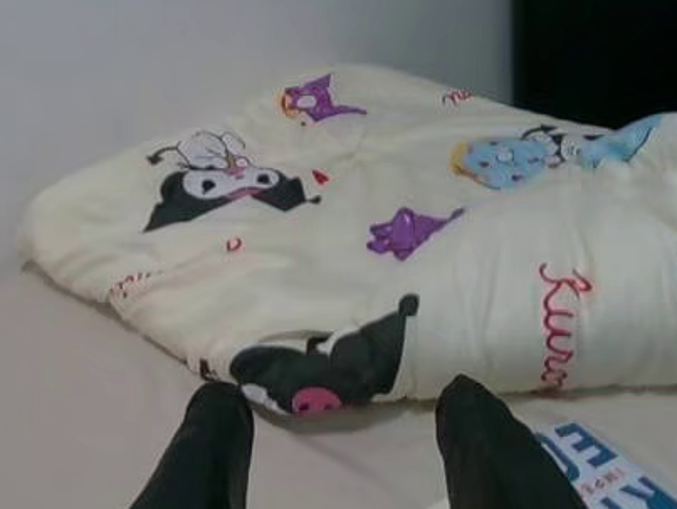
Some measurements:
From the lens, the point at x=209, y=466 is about 7.9 cm away.
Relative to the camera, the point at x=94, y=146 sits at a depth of 89.2 cm.
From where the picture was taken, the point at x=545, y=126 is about 89.7 cm away.
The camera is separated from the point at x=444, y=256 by 55.0 cm.
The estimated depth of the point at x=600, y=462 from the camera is 48.1 cm.
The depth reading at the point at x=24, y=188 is 84.3 cm.
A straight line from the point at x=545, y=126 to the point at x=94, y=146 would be 57.9 cm long.
